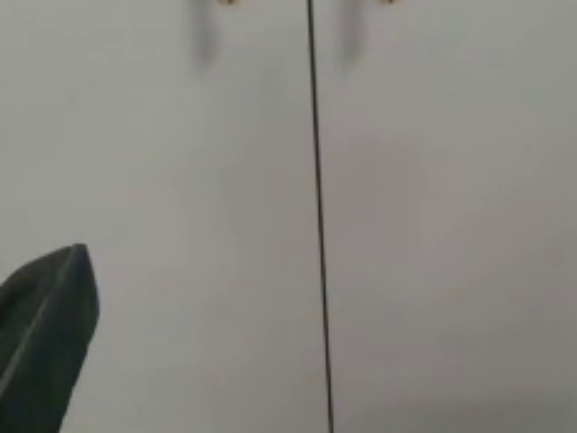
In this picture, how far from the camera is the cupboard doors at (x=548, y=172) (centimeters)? About 50.2 centimeters from the camera.
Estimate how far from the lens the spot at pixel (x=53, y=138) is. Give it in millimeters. Looks like 499 millimeters.
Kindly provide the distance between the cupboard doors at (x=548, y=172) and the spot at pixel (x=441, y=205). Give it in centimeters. They're about 6.9 centimeters apart.
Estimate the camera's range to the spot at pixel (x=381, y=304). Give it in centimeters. Its depth is about 57.6 centimeters.
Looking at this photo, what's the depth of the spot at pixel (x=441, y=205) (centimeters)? Its depth is about 52.0 centimeters.
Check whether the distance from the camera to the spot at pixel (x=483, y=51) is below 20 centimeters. no
